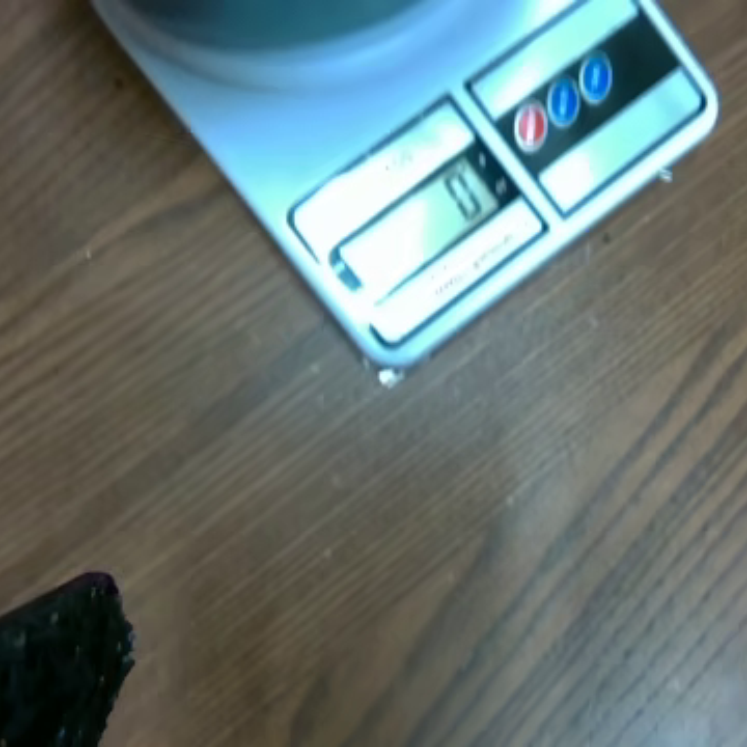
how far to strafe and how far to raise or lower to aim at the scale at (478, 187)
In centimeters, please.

You point straight at the scale at (478, 187) after moving 0.7 cm right and 3.0 cm up.

